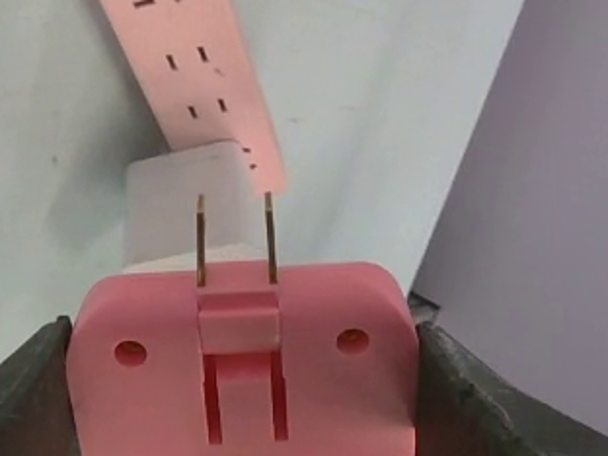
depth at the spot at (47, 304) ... 34cm
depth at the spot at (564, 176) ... 70cm
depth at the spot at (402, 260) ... 66cm
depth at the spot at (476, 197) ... 74cm
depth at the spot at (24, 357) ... 12cm
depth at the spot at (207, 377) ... 14cm
